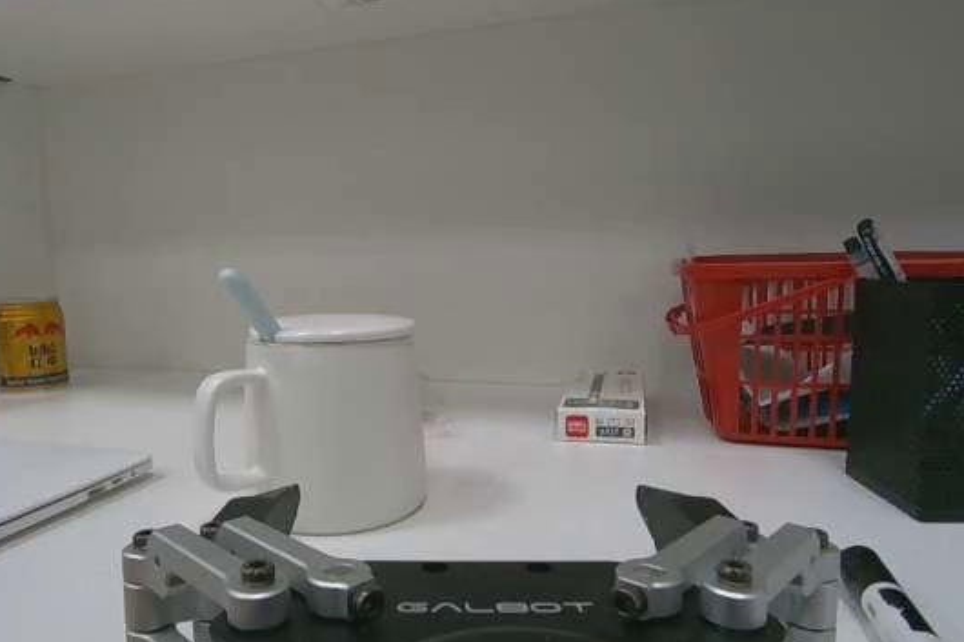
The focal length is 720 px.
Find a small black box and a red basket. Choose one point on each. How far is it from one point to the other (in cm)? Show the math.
Small black box: at (939, 348), depth ≈ 31.7 cm
Red basket: at (764, 321), depth ≈ 42.2 cm
Gap in the image plane ≈ 3.3 cm
Depth gap = 42.2 − 31.7 = 10.5 cm
Straight-line distance = √(gap in the image plane² + depth gap²) = √(3.3² + 10.5²) = 11.0 cm
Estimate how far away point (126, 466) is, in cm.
40.5
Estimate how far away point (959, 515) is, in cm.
32.4
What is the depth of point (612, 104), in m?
0.611
